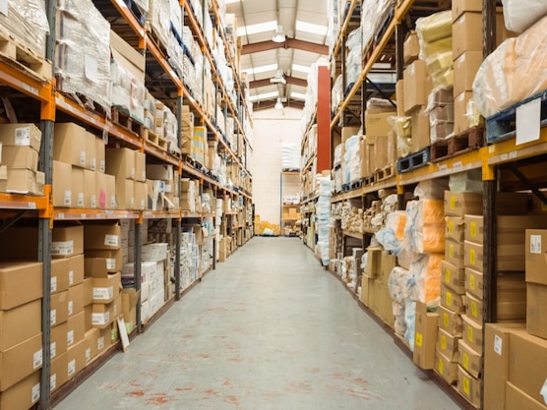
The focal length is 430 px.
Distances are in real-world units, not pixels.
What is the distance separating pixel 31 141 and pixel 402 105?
3.16 metres

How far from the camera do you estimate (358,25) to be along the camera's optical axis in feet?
24.9

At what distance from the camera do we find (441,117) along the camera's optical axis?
10.5 ft

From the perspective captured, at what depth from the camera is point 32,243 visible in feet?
9.14

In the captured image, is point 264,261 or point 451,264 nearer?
point 451,264

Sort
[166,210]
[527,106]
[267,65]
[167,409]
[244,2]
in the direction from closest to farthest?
1. [527,106]
2. [167,409]
3. [166,210]
4. [244,2]
5. [267,65]

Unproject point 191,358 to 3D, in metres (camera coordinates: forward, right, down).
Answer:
(3.58, -0.69, 1.29)

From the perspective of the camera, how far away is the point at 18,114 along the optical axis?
334 centimetres

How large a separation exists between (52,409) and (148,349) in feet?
4.04

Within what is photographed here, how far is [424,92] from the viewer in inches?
141

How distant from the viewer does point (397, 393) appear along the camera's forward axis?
292 centimetres

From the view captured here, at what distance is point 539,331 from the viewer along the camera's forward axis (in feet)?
6.96

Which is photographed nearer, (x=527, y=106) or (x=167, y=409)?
(x=527, y=106)

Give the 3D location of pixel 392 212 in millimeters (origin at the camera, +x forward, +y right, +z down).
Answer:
(4364, 1209, 80)

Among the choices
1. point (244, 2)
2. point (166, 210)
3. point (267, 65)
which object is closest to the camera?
point (166, 210)

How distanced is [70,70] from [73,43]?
0.62 feet

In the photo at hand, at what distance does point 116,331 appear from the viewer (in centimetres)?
377

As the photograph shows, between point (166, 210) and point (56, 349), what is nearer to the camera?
point (56, 349)

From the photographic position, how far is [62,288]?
2818 millimetres

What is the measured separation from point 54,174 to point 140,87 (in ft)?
5.58

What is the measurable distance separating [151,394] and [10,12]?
2.41 meters

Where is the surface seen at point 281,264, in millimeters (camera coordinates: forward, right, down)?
(9916, 194, 1393)

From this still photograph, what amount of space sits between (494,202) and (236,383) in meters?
2.10
